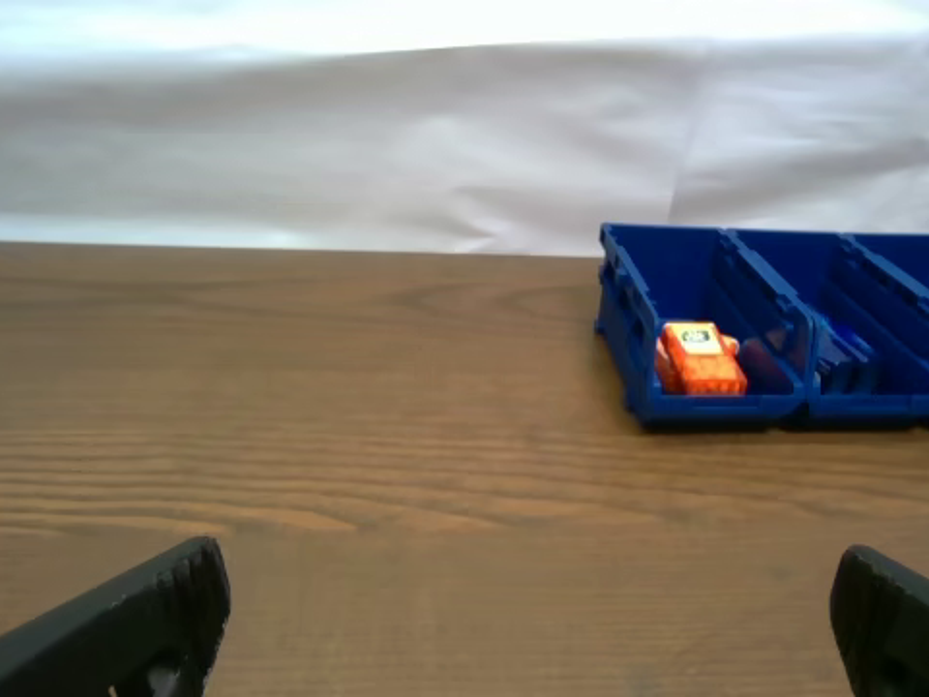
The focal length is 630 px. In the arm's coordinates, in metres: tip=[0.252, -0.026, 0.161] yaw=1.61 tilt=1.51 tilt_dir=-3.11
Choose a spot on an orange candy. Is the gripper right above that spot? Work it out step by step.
Orange candy: pixel (697, 359)
Going straight down, the gripper lands: below the picture
Error right in the picture ≈ 0.105 m
Error up in the picture ≈ 0.277 m
Picture right, in the arm's axes = (cos(yaw), sin(yaw)) = (cos(1.61), sin(1.61)) = (-0.039, 0.999)
Picture up, in the arm's axes = (-sin(yaw), cos(yaw)) = (-0.999, -0.039)
Move = error right * picture right + error up * picture up = 0.105 * (-0.039, 0.999) + 0.277 * (-0.999, -0.039) = (-0.281, 0.094) m
Goal = tip + move = (0.252, -0.026) + (-0.281, 0.094) = (-0.029, 0.068) m
Length of the move = sqrt((-0.281)^2 + 0.094^2) = 0.296 m
Lined up (within 0.02 m)? 0.296 >= 0.02, so no
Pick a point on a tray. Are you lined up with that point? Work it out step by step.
Tray: pixel (761, 272)
Going straight down, the gripper lands: below the picture
Error right in the picture ≈ 0.149 m
Error up in the picture ≈ 0.334 m
Picture right, in the arm's axes = (cos(yaw), sin(yaw)) = (cos(1.61), sin(1.61)) = (-0.039, 0.999)
Picture up, in the arm's axes = (-sin(yaw), cos(yaw)) = (-0.999, -0.039)
Move = error right * picture right + error up * picture up = 0.149 * (-0.039, 0.999) + 0.334 * (-0.999, -0.039) = (-0.339, 0.136) m
Goal = tip + move = (0.252, -0.026) + (-0.339, 0.136) = (-0.087, 0.110) m
Length of the move = sqrt((-0.339)^2 + 0.136^2) = 0.365 m
Lined up (within 0.02 m)? 0.365 >= 0.02, so no
